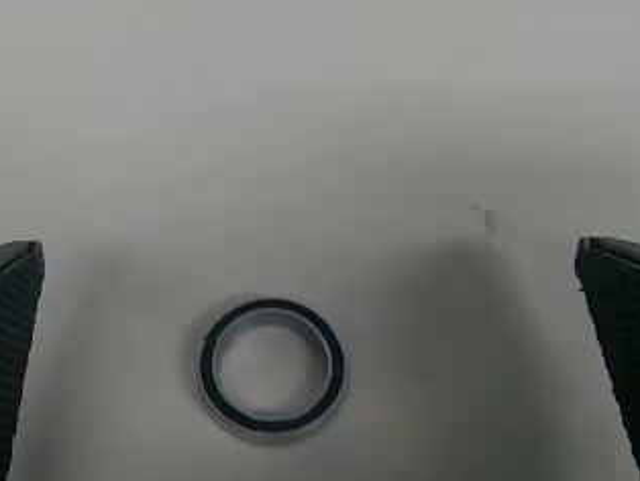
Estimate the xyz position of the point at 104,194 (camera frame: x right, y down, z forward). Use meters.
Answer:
(-0.033, -0.007, 0.122)

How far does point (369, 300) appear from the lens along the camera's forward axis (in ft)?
0.38

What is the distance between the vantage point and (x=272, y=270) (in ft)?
0.39

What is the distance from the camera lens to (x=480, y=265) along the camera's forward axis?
0.12 meters

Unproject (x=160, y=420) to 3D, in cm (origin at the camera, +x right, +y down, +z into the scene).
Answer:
(-2.1, 2.3, 10.5)

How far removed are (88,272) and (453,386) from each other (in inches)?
2.07

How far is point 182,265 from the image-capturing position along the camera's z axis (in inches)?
4.60

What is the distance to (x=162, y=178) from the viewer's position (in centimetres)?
12.4

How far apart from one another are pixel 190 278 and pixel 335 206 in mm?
25

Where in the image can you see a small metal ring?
(274, 365)

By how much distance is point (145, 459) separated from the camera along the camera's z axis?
4.01 inches

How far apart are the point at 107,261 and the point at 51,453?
0.03 m

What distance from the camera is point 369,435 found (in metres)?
0.10

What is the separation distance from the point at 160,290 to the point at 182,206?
14mm

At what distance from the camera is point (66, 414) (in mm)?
104
